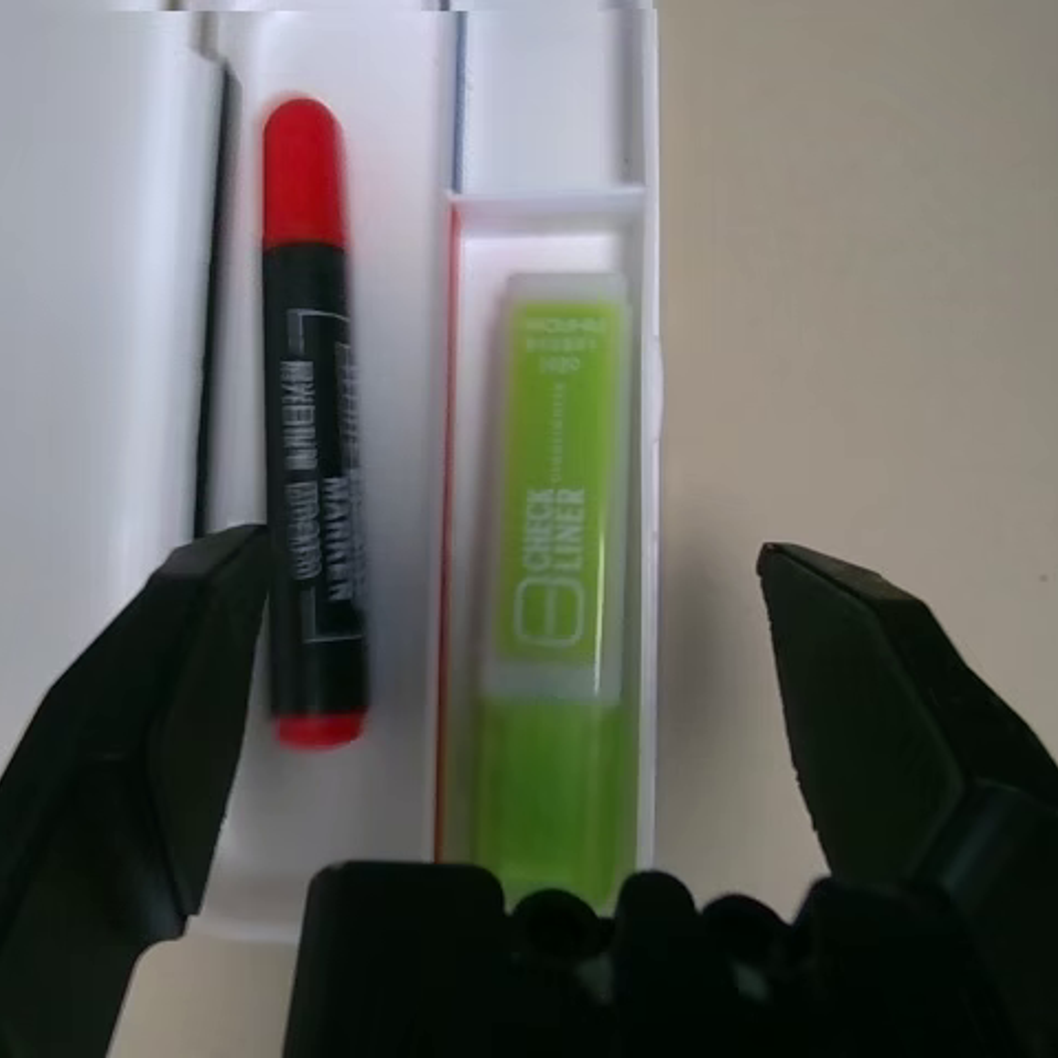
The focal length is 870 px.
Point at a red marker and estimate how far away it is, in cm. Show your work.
Pixel: (311, 380)
Edges: (305, 99), (320, 747)
Size in pixels = √((320 - 305)² + (747 - 99)²) = 648 px
Actual size ≈ 12.4 cm
Depth = focal length · actual size / size in pixels = 870 · 12.4 / 648 = 16.6 cm
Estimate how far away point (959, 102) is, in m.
0.16
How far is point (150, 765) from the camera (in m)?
0.08
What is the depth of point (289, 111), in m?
0.17
